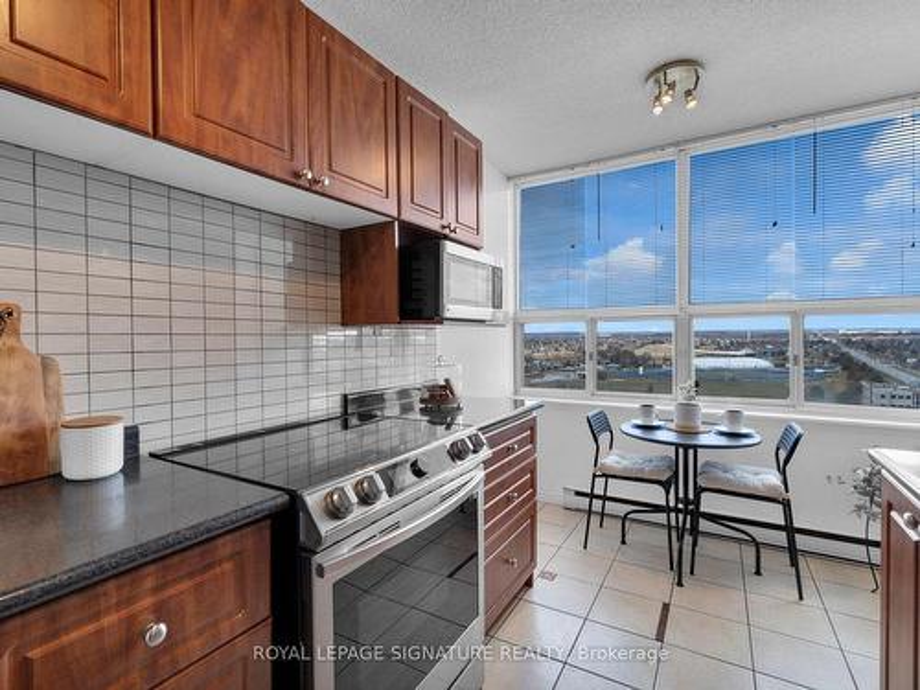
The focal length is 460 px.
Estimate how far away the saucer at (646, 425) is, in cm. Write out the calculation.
Opposite edges: (630, 423), (664, 424)
Real size ≈ 20.3 cm
Size in pixels = √((664 - 630)² + (424 - 423)²) = 34 px
Distance = focal length × real size / size in pixels = 460 × 20.3 / 34 = 274.6 cm
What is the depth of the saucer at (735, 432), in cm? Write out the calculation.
Opposite edges: (714, 429), (755, 433)
Real size ≈ 22.7 cm
Size in pixels = √((755 - 714)² + (433 - 429)²) = 41 px
Distance = focal length × real size / size in pixels = 460 × 22.7 / 41 = 254.7 cm
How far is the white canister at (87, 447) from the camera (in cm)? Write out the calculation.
Opposite edges: (91, 415), (91, 480)
Real size ≈ 15.0 cm
Size in pixels = 480 - 415 = 65 px
Distance = focal length × real size / size in pixels = 460 × 15.0 / 65 = 106.2 cm
